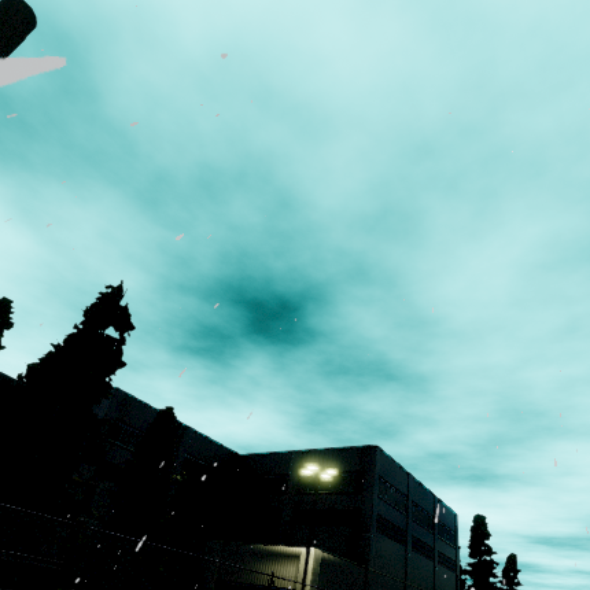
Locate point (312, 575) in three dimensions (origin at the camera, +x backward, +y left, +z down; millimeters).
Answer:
(-25439, -1147, 18073)

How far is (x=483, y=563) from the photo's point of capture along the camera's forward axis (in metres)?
61.6

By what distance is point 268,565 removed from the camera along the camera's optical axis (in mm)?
27535

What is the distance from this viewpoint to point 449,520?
4924cm

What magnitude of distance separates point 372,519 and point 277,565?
9820 mm

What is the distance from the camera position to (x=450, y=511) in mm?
50433

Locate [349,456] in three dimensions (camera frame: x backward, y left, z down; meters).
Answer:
(-38.28, -5.10, 15.39)

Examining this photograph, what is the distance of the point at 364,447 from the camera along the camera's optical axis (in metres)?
38.0

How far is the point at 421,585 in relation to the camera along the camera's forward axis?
1522 inches

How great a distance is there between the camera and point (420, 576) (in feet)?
127

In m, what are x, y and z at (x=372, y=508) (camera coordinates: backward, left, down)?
(-33.88, -6.53, 18.18)

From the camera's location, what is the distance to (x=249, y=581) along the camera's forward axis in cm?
2761

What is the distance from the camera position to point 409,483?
41344mm
